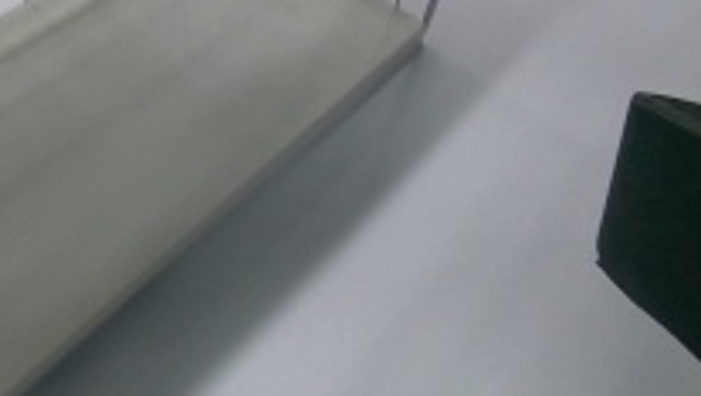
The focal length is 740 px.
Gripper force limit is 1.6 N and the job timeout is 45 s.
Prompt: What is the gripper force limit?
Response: The gripper force limit is 1.6 N.

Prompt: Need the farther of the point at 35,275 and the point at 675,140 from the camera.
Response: point at 35,275

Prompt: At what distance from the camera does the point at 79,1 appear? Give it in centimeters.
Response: 34.8

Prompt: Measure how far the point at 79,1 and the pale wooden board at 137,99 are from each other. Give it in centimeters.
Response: 7.4

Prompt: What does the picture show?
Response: A pale, flat board-like surface sits at the left over a light grey surface, with part of a dark object at the right edge.

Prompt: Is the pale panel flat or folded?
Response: Flat

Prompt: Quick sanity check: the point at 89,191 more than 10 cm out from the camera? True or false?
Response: True.

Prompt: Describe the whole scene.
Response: A pale beige, flat panel fills the upper left, with thin metal rods or wires near its far edge. A soft shadow runs alongside it on a plain light grey surface. A dark, angular object is partly visible at the right.

